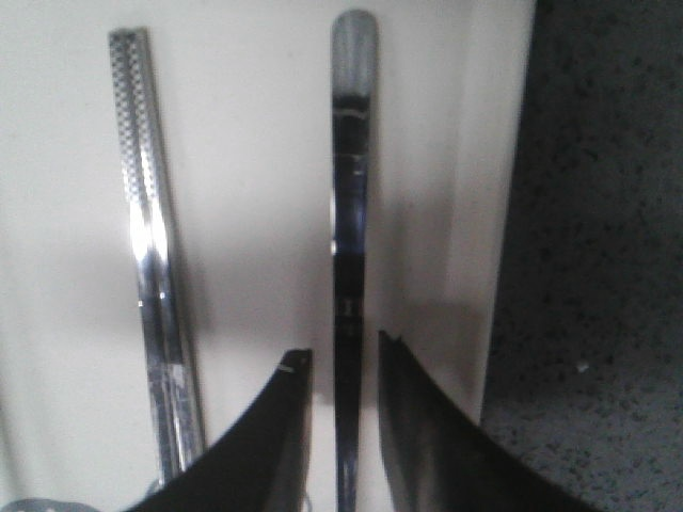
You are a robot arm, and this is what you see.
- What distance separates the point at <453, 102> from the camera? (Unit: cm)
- 11.2cm
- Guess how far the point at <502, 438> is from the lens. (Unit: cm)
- 14.0cm
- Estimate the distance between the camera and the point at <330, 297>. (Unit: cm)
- 12.7cm
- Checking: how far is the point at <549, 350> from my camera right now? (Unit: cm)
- 13.2cm
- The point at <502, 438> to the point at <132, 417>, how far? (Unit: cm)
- 9.7cm
